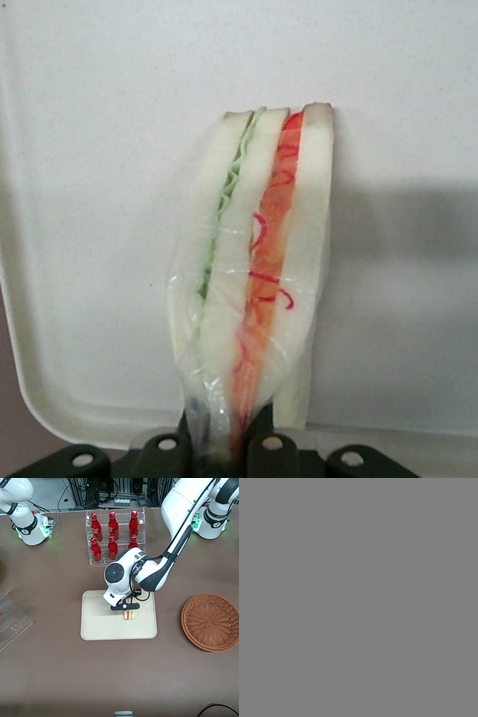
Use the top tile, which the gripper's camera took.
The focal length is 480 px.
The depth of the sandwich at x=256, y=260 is 0.147 meters.
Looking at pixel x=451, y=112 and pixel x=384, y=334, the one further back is pixel x=384, y=334.
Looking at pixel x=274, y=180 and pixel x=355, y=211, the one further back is pixel x=355, y=211.
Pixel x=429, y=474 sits 0.222 meters from the camera.
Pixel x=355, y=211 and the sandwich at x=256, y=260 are 0.075 meters apart.
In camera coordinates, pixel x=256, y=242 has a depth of 0.151 meters.
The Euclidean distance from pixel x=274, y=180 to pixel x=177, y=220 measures 0.070 meters.
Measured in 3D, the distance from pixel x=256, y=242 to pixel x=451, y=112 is 0.101 meters.
